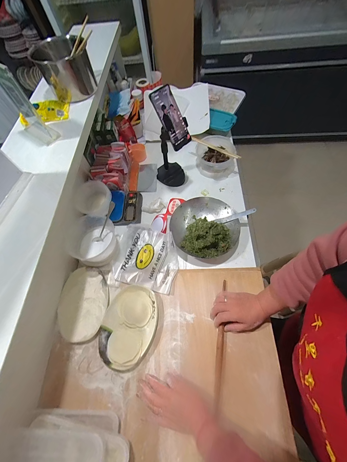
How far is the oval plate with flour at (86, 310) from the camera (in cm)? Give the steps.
Opposite edges: (97, 268), (67, 342)
Actual size across the line of sight ≈ 22.8 cm
Apparent size = √((97 - 67)² + (342 - 268)²) = 80 px
Focal length ≈ 190 px
Depth = focal length × actual size / apparent size = 190 × 22.8 / 80 = 54.1 cm
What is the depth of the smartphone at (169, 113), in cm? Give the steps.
Opposite edges: (156, 88), (184, 145)
Actual size across the line of sight ≈ 18.5 cm
Apparent size = √((184 - 156)² + (145 - 88)²) = 64 px
Depth = focal length × actual size / apparent size = 190 × 18.5 / 64 = 54.9 cm
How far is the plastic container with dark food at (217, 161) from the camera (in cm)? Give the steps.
Opposite edges: (215, 135), (215, 180)
Actual size across the line of sight ≈ 18.1 cm
Apparent size = 180 - 135 = 45 px
Depth = focal length × actual size / apparent size = 190 × 18.1 / 45 = 76.4 cm
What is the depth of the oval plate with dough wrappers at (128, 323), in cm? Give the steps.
Opposite edges: (143, 287), (111, 369)
Actual size across the line of sight ≈ 23.6 cm
Apparent size = √((143 - 111)² + (369 - 287)²) = 88 px
Depth = focal length × actual size / apparent size = 190 × 23.6 / 88 = 51.0 cm
